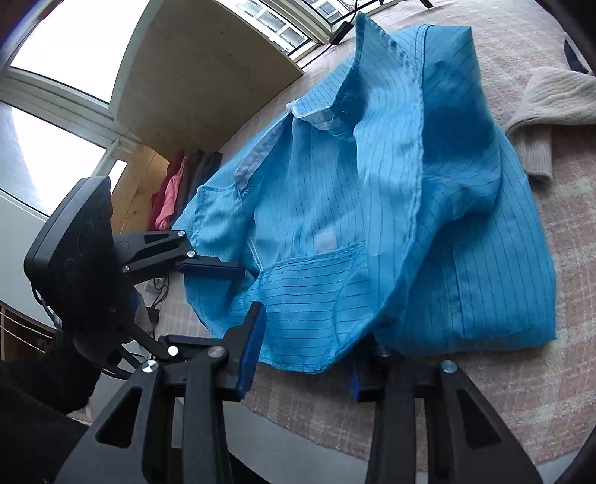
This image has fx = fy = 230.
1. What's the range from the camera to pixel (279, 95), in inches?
Approximately 17in.
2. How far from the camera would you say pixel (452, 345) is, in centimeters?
The camera is 8cm from pixel (452, 345).
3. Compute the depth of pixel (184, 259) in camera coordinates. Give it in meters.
0.16m, roughly.
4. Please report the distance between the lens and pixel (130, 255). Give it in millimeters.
145mm, roughly.
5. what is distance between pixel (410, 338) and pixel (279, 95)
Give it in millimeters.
I get 511mm.
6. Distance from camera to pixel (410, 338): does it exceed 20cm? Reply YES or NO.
NO.
